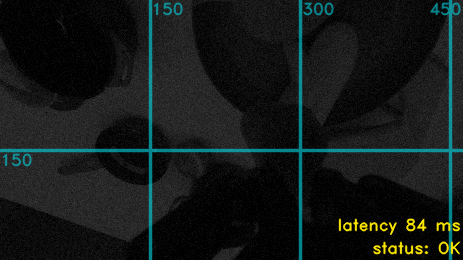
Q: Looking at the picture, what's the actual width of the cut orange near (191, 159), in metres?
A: 0.053
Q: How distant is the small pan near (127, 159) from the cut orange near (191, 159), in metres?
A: 0.102
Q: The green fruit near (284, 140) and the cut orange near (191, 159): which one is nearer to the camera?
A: green fruit
